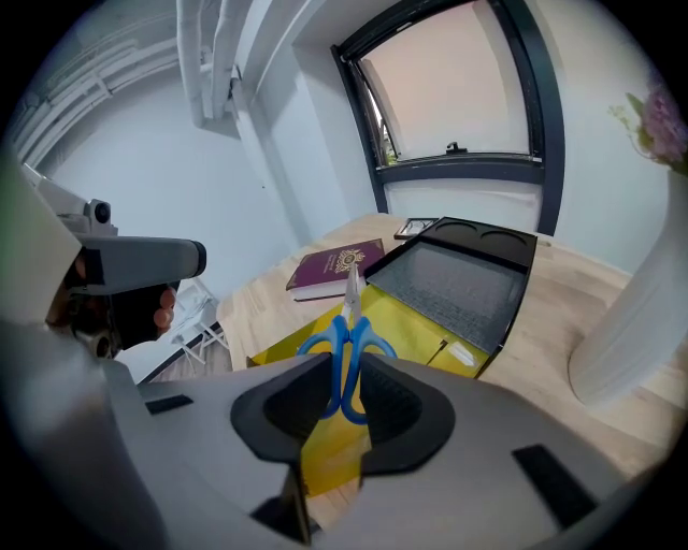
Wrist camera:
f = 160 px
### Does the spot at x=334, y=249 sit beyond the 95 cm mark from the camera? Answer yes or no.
No

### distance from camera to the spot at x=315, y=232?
About 146 cm

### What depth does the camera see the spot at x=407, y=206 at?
About 97 cm

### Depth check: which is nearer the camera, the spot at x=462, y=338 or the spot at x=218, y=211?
The spot at x=462, y=338

